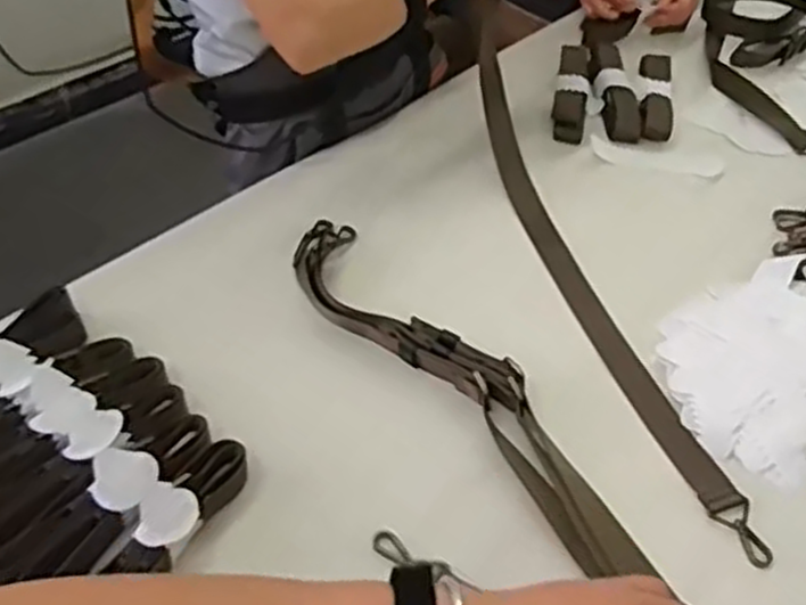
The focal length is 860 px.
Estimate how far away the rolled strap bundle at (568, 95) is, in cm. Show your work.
Edge pixels: (580, 45), (564, 143)
Actual span ≈ 13.3 cm
Span in the image = √((580 − 564)² + (143 − 45)²) = 99 px
Distance = focal length × actual span / span in the image = 860 × 13.3 / 99 = 115.5 cm
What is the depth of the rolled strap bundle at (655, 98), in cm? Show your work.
Edge pixels: (655, 54), (657, 142)
Actual span ≈ 11.9 cm
Span in the image = √((657 − 655)² + (142 − 54)²) = 88 px
Distance = focal length × actual span / span in the image = 860 × 11.9 / 88 = 116.3 cm
